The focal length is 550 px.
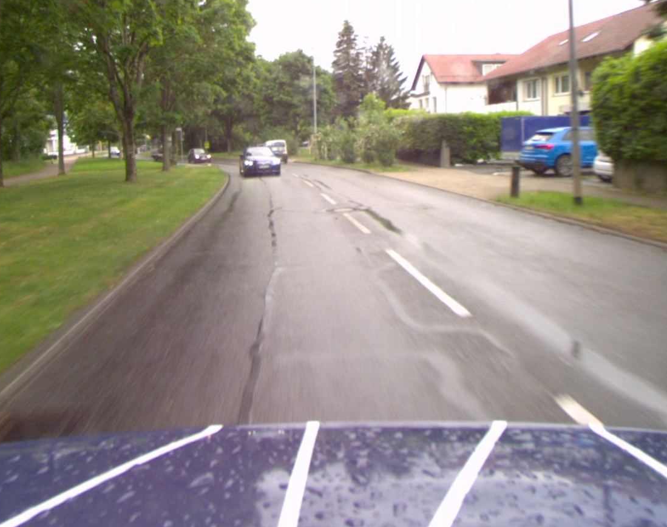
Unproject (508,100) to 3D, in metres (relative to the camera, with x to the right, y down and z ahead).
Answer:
(13.01, -12.07, 39.99)

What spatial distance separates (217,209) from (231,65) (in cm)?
666

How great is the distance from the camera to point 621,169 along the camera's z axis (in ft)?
44.1

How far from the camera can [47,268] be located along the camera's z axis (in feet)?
24.5

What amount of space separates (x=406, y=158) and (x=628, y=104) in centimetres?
2152

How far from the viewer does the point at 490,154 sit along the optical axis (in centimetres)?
2654

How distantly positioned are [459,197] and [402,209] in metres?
2.64

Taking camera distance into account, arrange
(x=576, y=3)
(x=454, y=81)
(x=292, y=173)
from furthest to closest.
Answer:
(x=454, y=81) > (x=292, y=173) > (x=576, y=3)

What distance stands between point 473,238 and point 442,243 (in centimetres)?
69

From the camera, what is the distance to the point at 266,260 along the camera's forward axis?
7989 mm

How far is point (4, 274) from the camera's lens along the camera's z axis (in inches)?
280

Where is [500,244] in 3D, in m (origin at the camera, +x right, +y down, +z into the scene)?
(2.45, -0.32, 8.34)

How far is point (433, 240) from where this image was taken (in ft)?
29.3

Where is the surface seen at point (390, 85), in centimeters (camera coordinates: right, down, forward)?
(712, -2192, 6563)

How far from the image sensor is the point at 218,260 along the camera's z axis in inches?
326

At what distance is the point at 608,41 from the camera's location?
94.1ft

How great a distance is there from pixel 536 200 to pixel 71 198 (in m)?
12.4

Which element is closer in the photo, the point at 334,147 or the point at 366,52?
the point at 334,147

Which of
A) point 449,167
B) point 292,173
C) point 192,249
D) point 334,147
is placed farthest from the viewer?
point 334,147

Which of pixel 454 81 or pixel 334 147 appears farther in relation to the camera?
pixel 454 81

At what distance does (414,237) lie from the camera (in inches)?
368

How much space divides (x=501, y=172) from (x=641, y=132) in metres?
9.32

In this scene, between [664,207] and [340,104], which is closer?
[664,207]
